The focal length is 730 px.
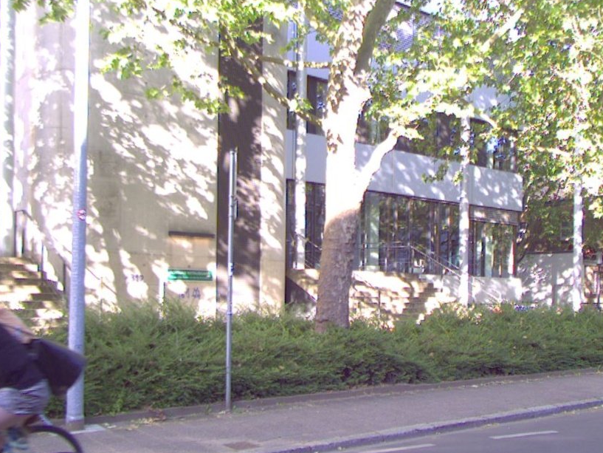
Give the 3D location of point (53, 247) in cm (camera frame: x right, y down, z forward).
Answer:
(-558, 47, 1676)

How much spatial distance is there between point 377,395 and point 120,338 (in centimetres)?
371

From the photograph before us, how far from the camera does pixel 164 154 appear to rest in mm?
18001

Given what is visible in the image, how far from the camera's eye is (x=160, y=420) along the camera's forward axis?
839cm

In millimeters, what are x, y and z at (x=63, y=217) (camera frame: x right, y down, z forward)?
(-5343, -164, 16828)

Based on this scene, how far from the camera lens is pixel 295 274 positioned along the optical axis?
826 inches

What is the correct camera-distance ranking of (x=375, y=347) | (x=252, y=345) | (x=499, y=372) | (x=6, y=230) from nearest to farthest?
1. (x=252, y=345)
2. (x=375, y=347)
3. (x=499, y=372)
4. (x=6, y=230)

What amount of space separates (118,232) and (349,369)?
8063 millimetres

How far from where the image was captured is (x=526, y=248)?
41438mm

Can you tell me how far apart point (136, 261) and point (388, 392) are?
847cm

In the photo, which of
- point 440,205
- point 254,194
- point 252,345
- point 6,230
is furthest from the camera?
point 440,205

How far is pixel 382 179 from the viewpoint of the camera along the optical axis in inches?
1144

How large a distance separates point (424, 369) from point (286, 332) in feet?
8.32

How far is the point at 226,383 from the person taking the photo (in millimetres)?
9392

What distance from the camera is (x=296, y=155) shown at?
21.8 meters

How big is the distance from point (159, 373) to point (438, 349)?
540 cm

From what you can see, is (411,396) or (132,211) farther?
(132,211)

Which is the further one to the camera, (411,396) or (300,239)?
(300,239)

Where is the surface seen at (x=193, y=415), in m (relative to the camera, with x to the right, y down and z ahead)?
(-1.31, 2.20, 8.78)

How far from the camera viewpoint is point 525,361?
526 inches

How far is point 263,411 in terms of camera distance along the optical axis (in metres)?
9.06

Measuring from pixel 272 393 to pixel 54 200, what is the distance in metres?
9.13

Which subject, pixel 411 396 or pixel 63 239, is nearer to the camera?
pixel 411 396
